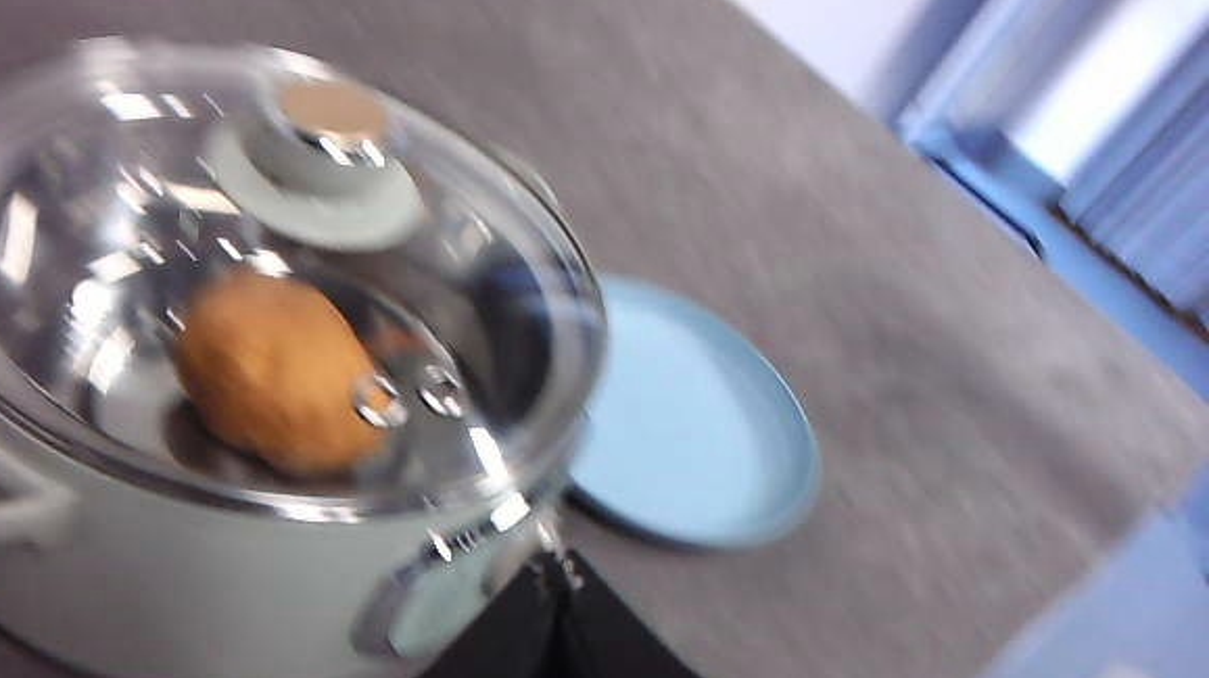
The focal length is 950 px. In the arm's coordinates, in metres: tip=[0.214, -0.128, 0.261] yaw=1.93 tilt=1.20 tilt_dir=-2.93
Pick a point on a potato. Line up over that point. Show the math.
Potato: pixel (274, 370)
Spot straight below the gripper: below the picture
Error right in the picture ≈ -0.054 m
Error up in the picture ≈ 0.178 m
Picture right, in the arm's axes = (cos(yaw), sin(yaw)) = (cos(1.93), sin(1.93)) = (-0.352, 0.936)
Picture up, in the arm's axes = (-sin(yaw), cos(yaw)) = (-0.936, -0.352)
Move = error right × picture right + error up × picture up = -0.054 × (-0.352, 0.936) + 0.178 × (-0.936, -0.352) = (-0.148, -0.113) m
Target = tip + move = (0.214, -0.128) + (-0.148, -0.113) = (0.066, -0.241) m
Length of the move = √((-0.148)² + (-0.113)²) = 0.186 m
Lined up before the move (within 0.02 m)? 0.186 ≥ 0.02, so no
